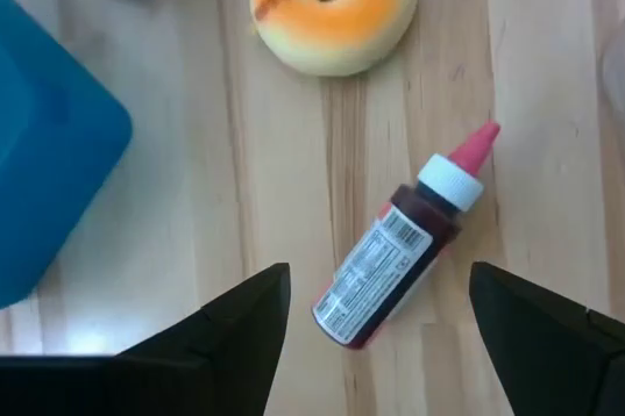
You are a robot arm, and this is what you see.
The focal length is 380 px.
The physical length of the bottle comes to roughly 11.5 cm.
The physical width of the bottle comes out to 2.9 cm.
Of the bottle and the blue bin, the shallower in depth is the bottle.
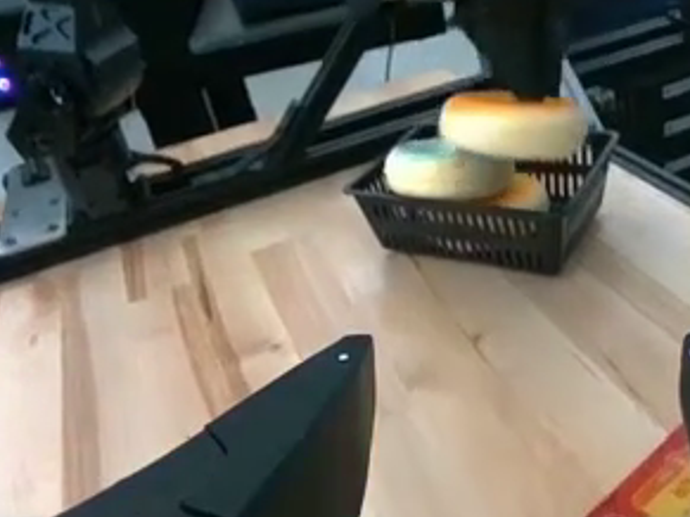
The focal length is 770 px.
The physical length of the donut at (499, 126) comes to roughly 7.7 cm.
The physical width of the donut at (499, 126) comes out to 3.4 cm.
